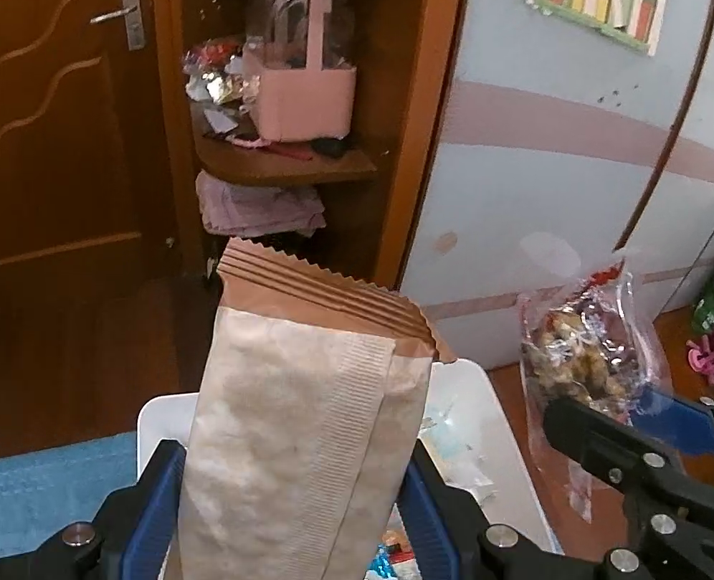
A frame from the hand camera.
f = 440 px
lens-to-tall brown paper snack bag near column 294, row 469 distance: 93 mm
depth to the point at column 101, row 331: 1226 mm
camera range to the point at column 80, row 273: 1284 mm
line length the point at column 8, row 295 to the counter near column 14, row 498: 1292 mm
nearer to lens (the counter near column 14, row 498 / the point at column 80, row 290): The counter near column 14, row 498
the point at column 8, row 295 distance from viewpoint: 1208 mm
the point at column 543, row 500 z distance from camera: 1076 mm
